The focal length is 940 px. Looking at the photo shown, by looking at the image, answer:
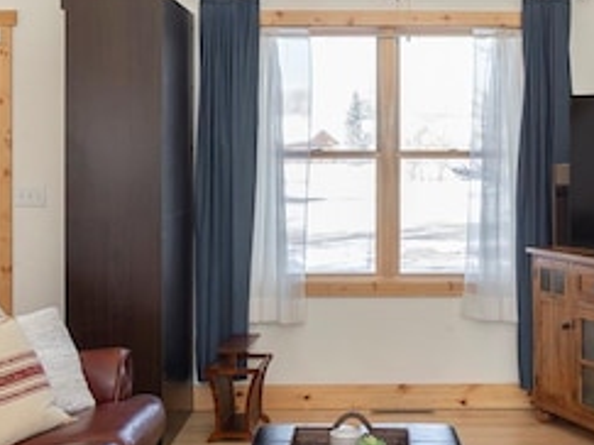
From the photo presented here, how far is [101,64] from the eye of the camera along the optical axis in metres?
4.57

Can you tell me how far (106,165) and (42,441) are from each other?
5.67ft

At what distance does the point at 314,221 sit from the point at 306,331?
625 millimetres

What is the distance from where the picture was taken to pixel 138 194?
4597 mm

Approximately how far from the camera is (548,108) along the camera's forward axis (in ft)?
16.5

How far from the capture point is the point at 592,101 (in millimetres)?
4444

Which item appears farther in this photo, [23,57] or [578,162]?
[23,57]

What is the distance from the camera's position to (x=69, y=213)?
4.62 meters

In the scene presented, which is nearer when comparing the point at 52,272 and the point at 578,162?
the point at 578,162

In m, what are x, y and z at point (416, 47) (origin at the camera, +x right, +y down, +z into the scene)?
(0.69, -0.99, 5.28)

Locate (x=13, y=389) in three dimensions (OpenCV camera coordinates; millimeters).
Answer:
(-937, 558, 3236)

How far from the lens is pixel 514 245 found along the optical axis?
16.8 ft

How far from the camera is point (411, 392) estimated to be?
5.28 metres

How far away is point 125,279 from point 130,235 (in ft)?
0.70

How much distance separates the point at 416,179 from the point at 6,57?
237 cm

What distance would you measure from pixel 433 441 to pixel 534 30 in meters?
2.67

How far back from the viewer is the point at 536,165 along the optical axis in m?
5.04

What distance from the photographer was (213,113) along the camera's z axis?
204 inches

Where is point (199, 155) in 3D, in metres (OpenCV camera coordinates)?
(-0.53, -0.37, 5.21)

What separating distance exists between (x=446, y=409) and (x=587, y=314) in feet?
3.69
